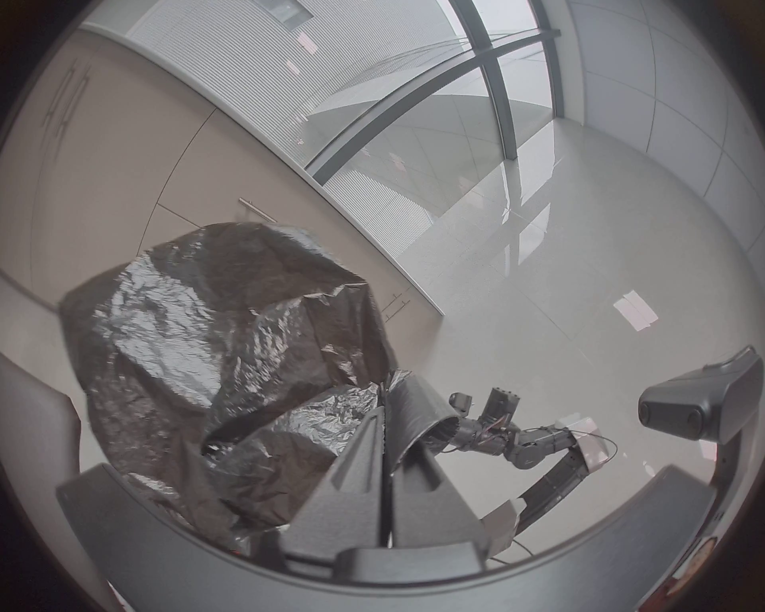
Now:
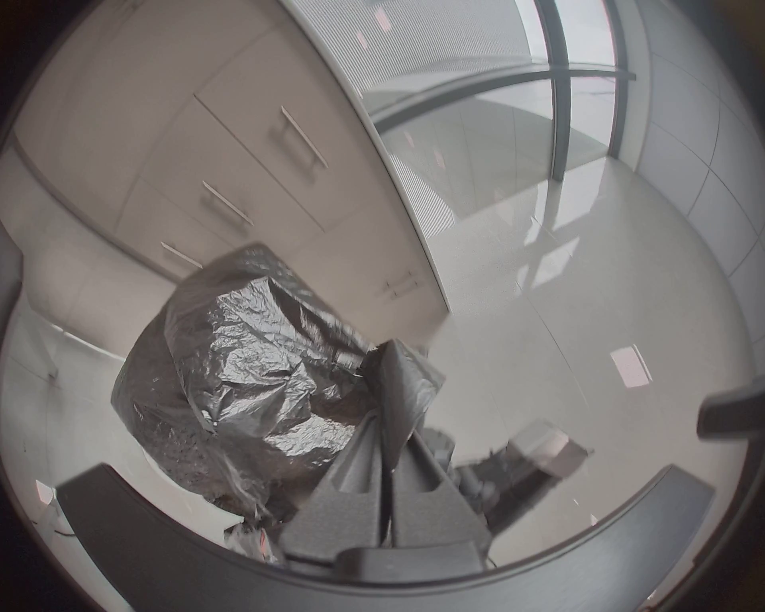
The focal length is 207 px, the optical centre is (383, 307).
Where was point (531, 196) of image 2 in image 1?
[494, 178]
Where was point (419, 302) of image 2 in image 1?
[413, 316]
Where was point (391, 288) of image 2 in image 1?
[383, 313]
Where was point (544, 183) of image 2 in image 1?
[501, 165]
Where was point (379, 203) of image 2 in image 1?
[350, 250]
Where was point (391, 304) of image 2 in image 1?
[388, 326]
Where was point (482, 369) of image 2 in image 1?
[487, 360]
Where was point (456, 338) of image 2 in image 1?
[456, 338]
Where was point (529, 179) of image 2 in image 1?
[487, 164]
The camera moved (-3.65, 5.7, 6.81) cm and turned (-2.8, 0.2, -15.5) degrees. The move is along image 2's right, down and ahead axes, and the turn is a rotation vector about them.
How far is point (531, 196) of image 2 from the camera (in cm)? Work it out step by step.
Match in image 1: (494, 178)
Lens distortion: too large to triangulate
Depth ≈ 116.6 cm
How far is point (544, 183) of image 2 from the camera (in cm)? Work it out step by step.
Match in image 1: (501, 165)
Lens distortion: too large to triangulate
Depth ≈ 115.2 cm
